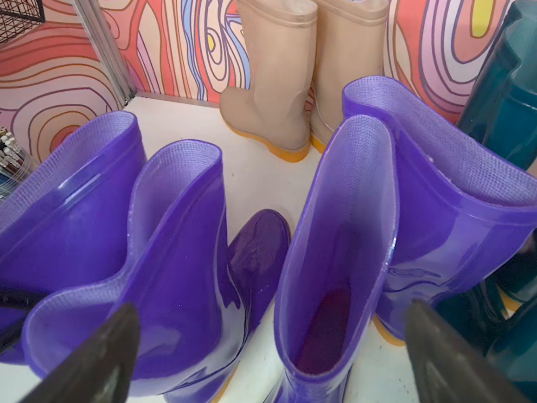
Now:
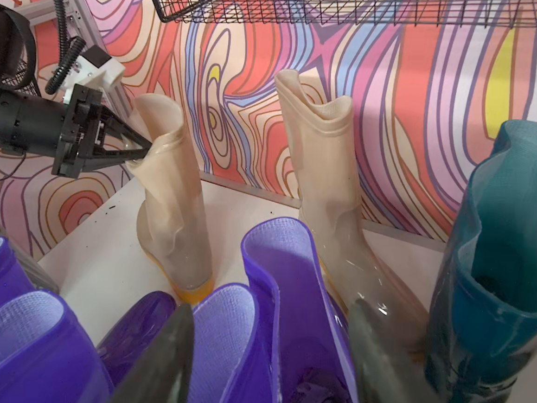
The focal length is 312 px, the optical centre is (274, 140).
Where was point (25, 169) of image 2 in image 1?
[12, 100]
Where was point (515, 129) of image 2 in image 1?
[522, 6]
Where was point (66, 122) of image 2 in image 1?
moved
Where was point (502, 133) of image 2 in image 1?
[512, 10]
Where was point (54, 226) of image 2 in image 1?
hidden
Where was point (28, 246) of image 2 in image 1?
hidden
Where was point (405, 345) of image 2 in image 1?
on the gripper
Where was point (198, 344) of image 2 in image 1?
[353, 146]
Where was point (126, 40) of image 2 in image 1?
out of view
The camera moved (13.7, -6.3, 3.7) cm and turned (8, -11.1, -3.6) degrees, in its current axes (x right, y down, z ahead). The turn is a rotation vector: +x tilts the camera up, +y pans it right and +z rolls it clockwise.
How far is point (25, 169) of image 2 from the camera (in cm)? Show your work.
Same point in image 1: (12, 100)
Lens distortion: small
Corrected for the turn = (12, 100) rotated by (-8, 11.1, 3.6) degrees = (105, 134)
Shift in x = 105 - 25 = 80 px
Pixels from centre = 105 - 274 = -169 px
Depth = (focal length · move right - pixels from centre · move ahead) / shift = (312 · 13.7 - (-169) · 3.7) / 80 = (4274.4 - (-625.3)) / 80 = 4899.7 / 80 = 61.2 cm
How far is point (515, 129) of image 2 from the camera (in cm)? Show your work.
Same point in image 1: (522, 6)
Lens distortion: small, but non-square pixels can throw off triangulation
Depth ≈ 24.9 cm
